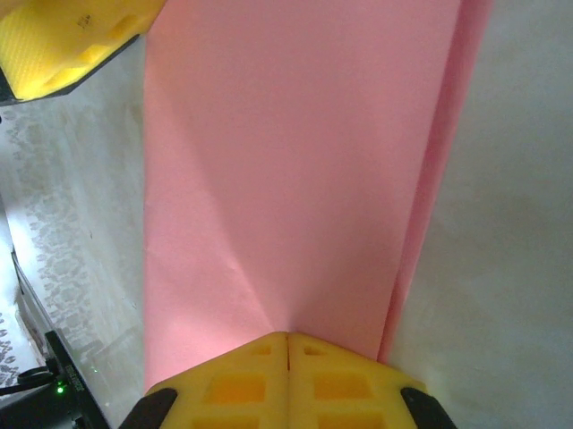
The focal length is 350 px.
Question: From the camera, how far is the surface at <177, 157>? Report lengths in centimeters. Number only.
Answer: 10.8

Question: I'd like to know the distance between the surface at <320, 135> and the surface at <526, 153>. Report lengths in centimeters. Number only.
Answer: 3.4

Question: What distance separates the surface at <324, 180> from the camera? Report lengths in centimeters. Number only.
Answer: 7.1

